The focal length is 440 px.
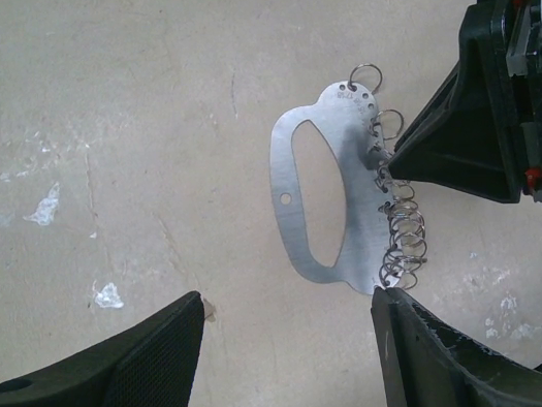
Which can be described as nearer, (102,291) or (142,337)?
(142,337)

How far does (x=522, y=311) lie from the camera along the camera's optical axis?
30.6 cm

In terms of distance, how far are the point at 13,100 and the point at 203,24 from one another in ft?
0.440

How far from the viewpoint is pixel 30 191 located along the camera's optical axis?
30.6 cm

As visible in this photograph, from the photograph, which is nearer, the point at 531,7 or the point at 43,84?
the point at 531,7

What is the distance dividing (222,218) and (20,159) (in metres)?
0.136

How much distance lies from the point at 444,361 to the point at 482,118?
14.9 centimetres

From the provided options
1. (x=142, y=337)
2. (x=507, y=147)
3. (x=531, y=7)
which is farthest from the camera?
(x=507, y=147)

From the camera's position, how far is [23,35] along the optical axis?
0.314 m

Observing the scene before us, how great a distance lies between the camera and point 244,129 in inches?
12.28

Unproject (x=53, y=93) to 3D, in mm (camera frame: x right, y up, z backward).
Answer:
(-142, 72, -312)

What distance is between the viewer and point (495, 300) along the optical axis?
1.003ft

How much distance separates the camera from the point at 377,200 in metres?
0.309

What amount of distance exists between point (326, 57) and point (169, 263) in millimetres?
180

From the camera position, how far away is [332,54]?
0.317m

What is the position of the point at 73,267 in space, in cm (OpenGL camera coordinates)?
(-12.8, -4.2, -30.3)

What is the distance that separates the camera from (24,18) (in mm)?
315

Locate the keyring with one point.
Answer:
(345,156)
